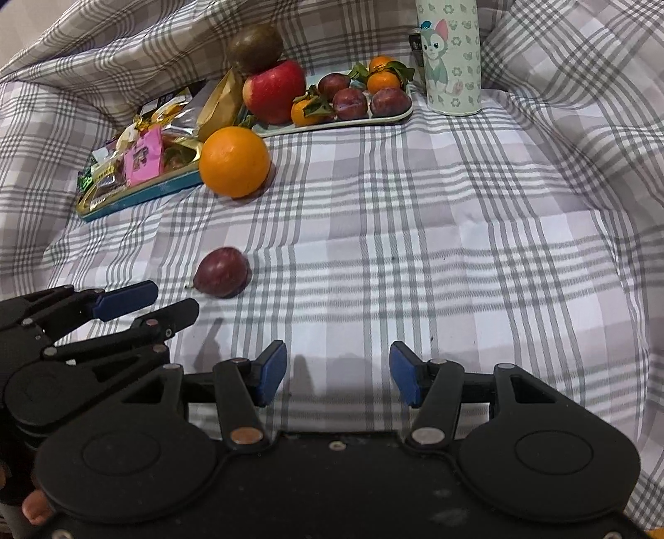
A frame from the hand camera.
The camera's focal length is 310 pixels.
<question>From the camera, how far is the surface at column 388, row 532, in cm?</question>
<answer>Its depth is about 3.4 cm.</answer>
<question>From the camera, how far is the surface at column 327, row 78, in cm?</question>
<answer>Its depth is about 32.1 cm.</answer>
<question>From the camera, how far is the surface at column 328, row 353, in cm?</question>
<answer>Its depth is about 20.0 cm.</answer>
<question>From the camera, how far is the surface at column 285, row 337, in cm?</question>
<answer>Its depth is about 21.1 cm.</answer>
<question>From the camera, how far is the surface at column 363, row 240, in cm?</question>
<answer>Its depth is about 23.3 cm.</answer>
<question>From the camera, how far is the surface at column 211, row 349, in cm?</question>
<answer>Its depth is about 21.8 cm.</answer>
